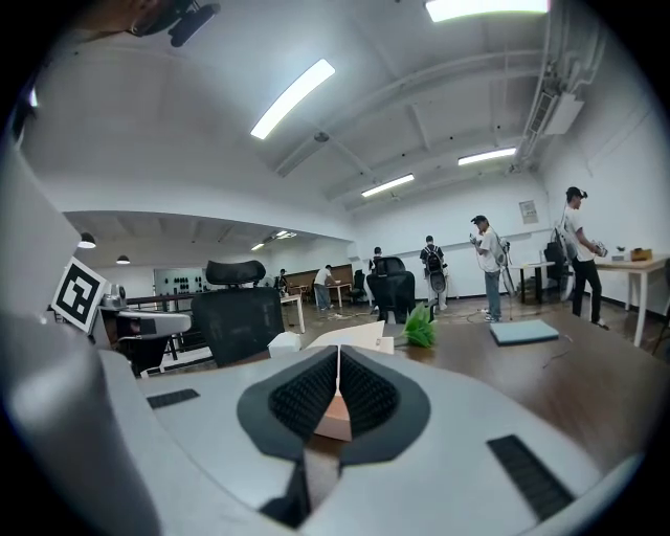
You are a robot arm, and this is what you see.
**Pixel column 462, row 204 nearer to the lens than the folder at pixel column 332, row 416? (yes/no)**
no

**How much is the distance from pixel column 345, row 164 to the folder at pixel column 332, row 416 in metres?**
about 3.96 m

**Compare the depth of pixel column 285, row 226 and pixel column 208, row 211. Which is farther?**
pixel column 285, row 226

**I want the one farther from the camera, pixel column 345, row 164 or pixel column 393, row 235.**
pixel column 393, row 235

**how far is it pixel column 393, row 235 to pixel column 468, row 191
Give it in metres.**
about 2.39 m

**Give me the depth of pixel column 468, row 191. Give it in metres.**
about 3.11 m

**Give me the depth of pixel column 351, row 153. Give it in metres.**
about 2.63 m

